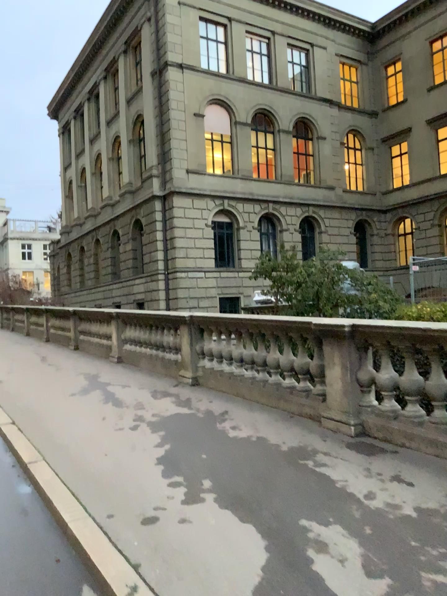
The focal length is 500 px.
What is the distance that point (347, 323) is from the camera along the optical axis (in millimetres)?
4645

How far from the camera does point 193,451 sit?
4.30m

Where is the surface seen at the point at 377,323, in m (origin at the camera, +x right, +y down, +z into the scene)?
(1.37, 0.29, 4.41)

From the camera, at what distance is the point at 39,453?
14.8ft

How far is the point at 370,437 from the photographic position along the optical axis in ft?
14.5

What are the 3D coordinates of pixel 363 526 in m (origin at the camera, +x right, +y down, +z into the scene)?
(0.82, 1.37, 2.90)

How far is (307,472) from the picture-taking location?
147 inches

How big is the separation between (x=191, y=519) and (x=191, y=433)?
1.72 meters

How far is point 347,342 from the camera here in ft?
15.5

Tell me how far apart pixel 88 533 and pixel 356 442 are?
240 centimetres

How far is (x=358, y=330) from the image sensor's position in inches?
181

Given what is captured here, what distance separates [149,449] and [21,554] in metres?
1.59

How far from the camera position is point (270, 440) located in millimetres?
4523

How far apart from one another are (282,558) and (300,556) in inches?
4.0

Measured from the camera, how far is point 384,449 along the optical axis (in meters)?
4.14

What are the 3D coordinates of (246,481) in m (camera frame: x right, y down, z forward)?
(0.18, 1.39, 3.62)
